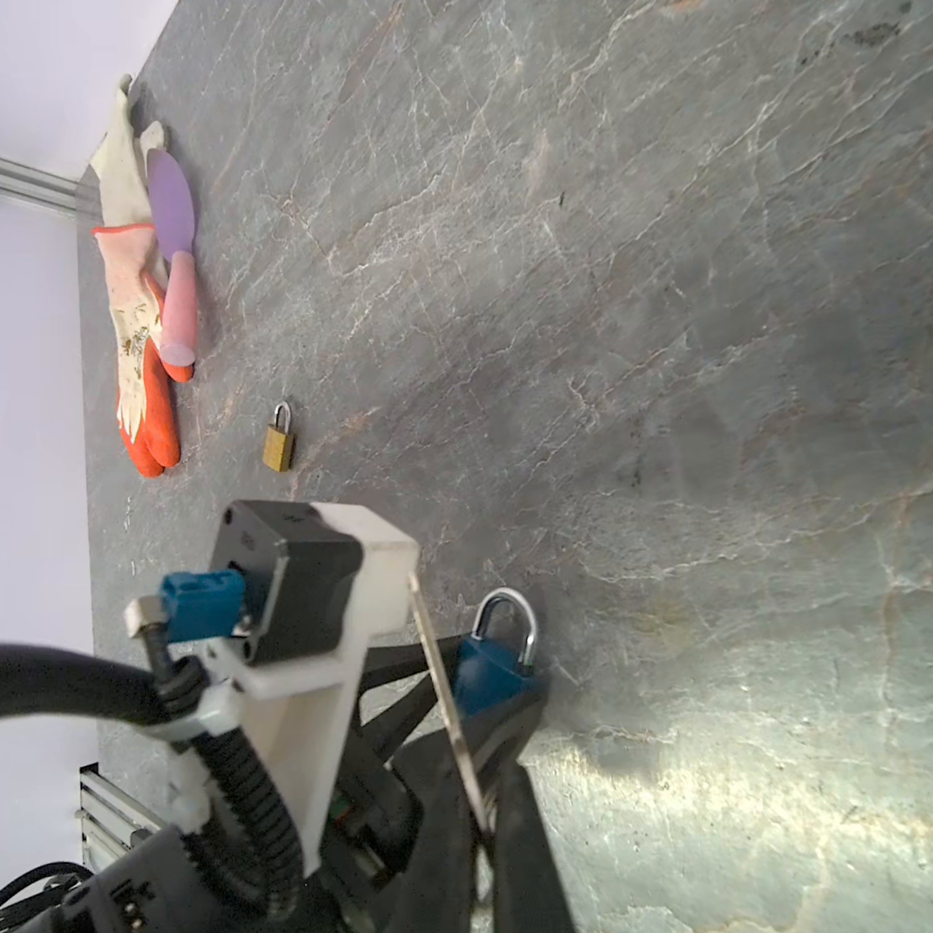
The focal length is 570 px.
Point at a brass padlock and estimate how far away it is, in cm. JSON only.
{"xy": [279, 438], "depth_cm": 37.4}
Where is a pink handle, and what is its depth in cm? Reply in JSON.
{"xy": [178, 333], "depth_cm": 43.9}
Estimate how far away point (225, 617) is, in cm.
13.1
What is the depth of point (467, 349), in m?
0.274
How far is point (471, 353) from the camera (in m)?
0.273
